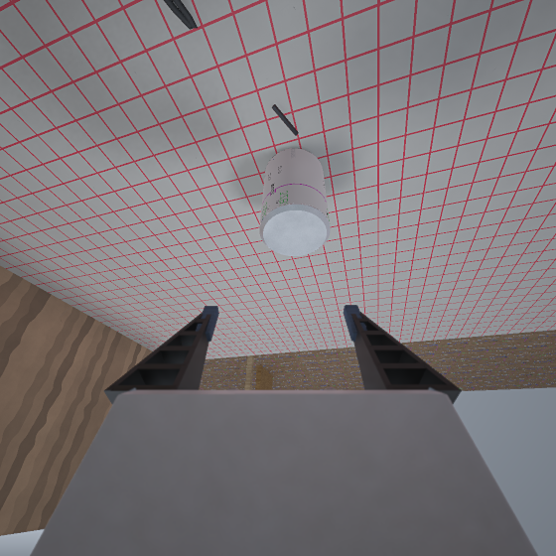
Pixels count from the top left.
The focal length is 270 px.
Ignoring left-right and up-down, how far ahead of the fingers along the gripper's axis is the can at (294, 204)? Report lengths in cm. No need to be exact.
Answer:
about 12 cm
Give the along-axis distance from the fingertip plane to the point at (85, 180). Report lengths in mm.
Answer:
about 245 mm
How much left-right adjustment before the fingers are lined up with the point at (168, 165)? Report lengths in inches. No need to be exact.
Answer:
left 6 in
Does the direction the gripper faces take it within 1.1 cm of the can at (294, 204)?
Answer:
nope
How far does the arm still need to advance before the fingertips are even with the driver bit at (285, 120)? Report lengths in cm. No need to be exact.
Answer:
about 21 cm
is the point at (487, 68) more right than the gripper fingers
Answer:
yep
